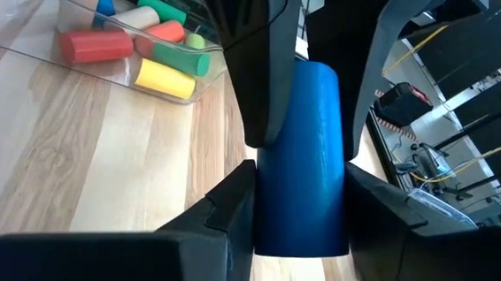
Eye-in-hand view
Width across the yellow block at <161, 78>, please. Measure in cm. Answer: 2.8 centimeters
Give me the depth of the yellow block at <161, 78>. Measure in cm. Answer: 31.3 centimeters
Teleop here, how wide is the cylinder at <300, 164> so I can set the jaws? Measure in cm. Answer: 2.8 centimeters
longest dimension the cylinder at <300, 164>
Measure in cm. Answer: 6.1 centimeters
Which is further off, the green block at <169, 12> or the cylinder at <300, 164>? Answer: The green block
